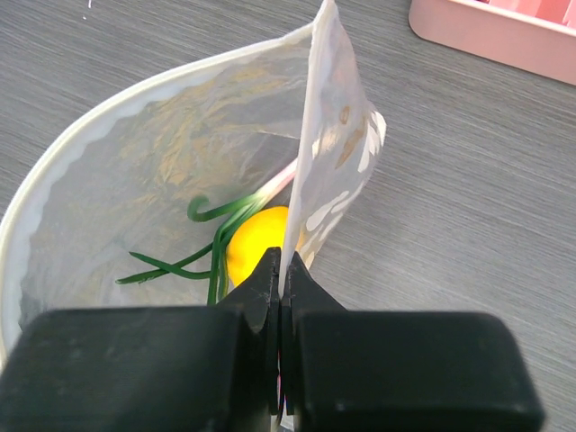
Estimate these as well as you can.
1. Quick one: the spot at pixel (248, 182) or the spot at pixel (416, 249), which is farther out from the camera?
The spot at pixel (416, 249)
2. Looking at this photo, is the spot at pixel (110, 79) or the spot at pixel (82, 337) farther from where the picture was taken?
The spot at pixel (110, 79)
3. Okay, the spot at pixel (34, 96) versus the spot at pixel (486, 119): which one's closer to the camera?
The spot at pixel (486, 119)
4. How far does the camera sit from the spot at pixel (377, 185)?
About 35.5 centimetres
